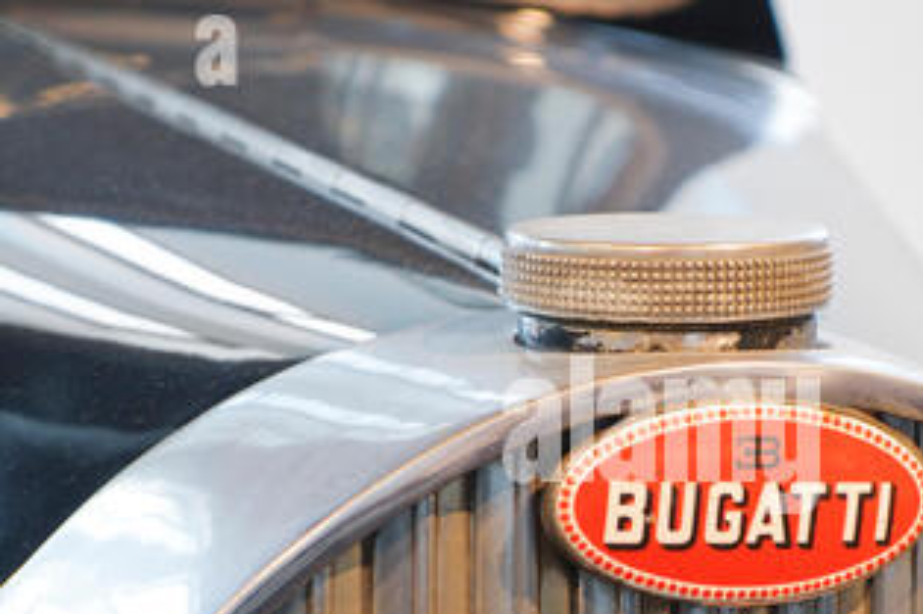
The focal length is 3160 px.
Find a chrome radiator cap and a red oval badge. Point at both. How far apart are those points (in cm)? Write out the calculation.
Chrome radiator cap: at (665, 271), depth ≈ 74.0 cm
Red oval badge: at (742, 500), depth ≈ 74.5 cm
Gap in the image plane ≈ 5.7 cm
Depth gap = 74.5 - 74.0 = 0.5 cm
Straight-line distance = √(gap in the image plane² + depth gap²) = √(5.7² + 0.5²) = 5.7 cm
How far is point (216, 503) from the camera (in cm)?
74.1
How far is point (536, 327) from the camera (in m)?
0.761
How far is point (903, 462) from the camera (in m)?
0.750
